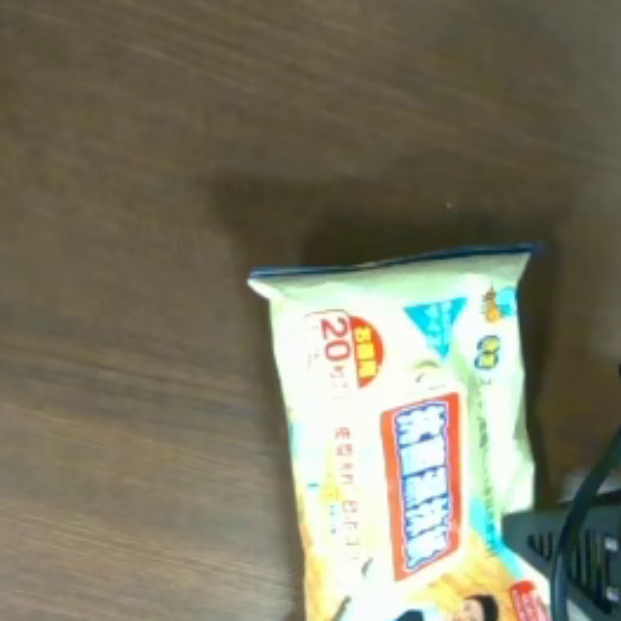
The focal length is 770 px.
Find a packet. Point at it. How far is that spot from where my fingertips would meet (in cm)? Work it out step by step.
Where the fingertips would meet: at (244, 504), depth ≈ 9.5 cm
Packet: at (395, 329), depth ≈ 34.8 cm
Forward = object depth − fingertip depth = 34.8 − 9.5 = 25.3 cm
Right of the fingertips ≈ 6.6 cm
Down from the fingertips ≈ 1.0 cm
Distance = √(forward² + right² + down²) = √(25.3² + 6.6² + 1.0²) = 26.2 cm
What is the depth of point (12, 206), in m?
0.37
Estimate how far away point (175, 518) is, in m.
0.38
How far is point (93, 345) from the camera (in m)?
0.37
